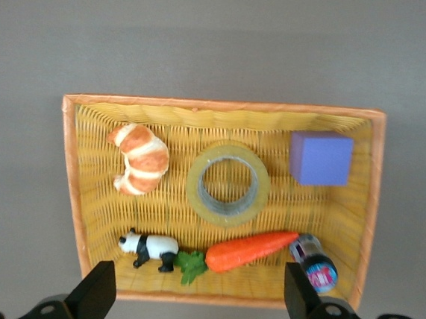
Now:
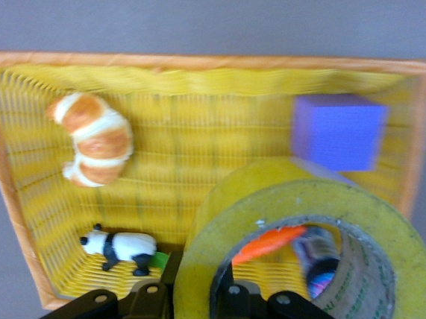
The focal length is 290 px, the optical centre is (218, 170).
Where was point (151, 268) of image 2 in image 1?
[174, 266]
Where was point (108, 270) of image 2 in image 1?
[138, 267]
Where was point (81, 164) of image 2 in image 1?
[130, 176]
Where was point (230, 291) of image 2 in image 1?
on the gripper
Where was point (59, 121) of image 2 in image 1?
[118, 143]
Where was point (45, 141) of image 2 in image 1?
[101, 159]
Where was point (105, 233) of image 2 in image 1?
[139, 235]
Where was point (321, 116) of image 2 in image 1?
[309, 145]
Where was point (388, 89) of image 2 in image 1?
[355, 128]
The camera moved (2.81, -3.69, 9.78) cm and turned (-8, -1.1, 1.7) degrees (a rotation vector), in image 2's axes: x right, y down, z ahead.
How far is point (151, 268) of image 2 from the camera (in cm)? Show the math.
Same point in image 1: (174, 266)
Lens distortion: small
With the camera's turn undone = (174, 266) rotated by (8, 1.1, -1.7) degrees = (183, 224)
Shift in y = 224 - 268 = -44 px
Pixels from centre = 224 - 170 = 54 px
Depth = (focal length * move down - pixels from centre * move ahead) / shift = (290 * (-3.69) - 54 * 9.78) / (-44) = (-1070.1 - 528.12) / (-44) = -1598.22 / (-44) = 36.3 cm
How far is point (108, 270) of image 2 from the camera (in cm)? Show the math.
Same point in image 1: (138, 267)
Lens distortion: small
With the camera's turn undone = (138, 267) rotated by (8, 1.1, -1.7) degrees = (149, 225)
Shift in y = 225 - 270 = -45 px
Pixels from centre = 225 - 170 = 55 px
Depth = (focal length * move down - pixels from centre * move ahead) / shift = (290 * (-3.69) - 55 * 9.78) / (-45) = (-1070.1 - 537.9) / (-45) = -1608 / (-45) = 35.7 cm
